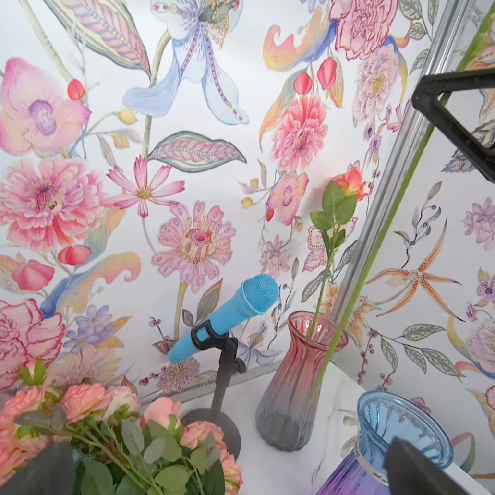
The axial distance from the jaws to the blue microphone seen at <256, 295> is 0.299 metres.
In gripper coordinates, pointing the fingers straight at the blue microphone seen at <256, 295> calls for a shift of 0.032 metres to the right and 0.118 metres down.
